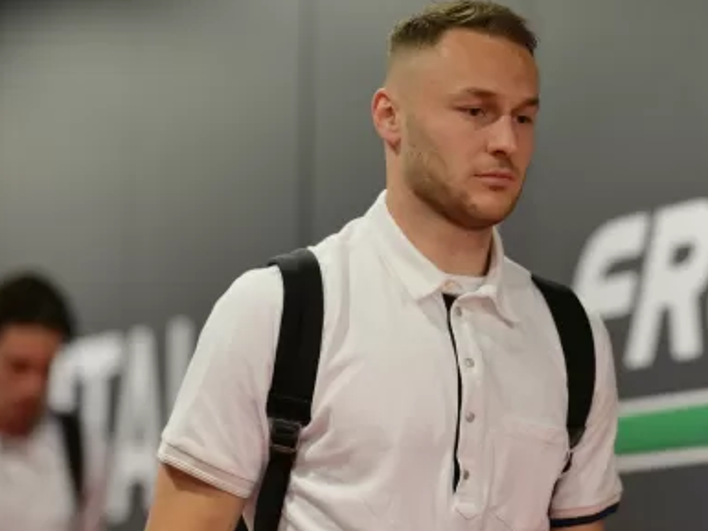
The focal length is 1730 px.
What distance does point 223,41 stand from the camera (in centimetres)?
524

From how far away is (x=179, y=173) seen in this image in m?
5.37

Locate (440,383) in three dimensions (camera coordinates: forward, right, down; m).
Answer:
(2.24, 0.11, 0.15)

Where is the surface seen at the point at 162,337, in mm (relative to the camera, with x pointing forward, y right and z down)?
(5387, -591, 222)

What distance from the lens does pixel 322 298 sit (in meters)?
2.26

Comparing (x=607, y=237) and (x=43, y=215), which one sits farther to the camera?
(x=43, y=215)

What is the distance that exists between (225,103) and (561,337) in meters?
2.92

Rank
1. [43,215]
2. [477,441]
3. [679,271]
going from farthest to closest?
[43,215] → [679,271] → [477,441]

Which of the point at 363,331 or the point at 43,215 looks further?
the point at 43,215

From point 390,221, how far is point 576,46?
1689 mm

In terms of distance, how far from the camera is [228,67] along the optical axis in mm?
5206

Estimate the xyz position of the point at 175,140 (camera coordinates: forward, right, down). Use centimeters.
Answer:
(541, -55, -39)

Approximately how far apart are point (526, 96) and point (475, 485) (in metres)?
0.54

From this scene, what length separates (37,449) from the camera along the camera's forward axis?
4150 mm

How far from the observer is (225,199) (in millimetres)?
5155

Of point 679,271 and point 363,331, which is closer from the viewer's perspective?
point 363,331

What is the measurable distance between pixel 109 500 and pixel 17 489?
4.81 ft

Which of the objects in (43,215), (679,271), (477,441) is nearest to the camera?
(477,441)

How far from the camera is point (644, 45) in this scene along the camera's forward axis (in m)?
3.78

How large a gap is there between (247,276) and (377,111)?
1.09 feet

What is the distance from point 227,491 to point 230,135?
3.06 meters

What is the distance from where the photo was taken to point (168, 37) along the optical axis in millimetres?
5476

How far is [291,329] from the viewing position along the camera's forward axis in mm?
2215
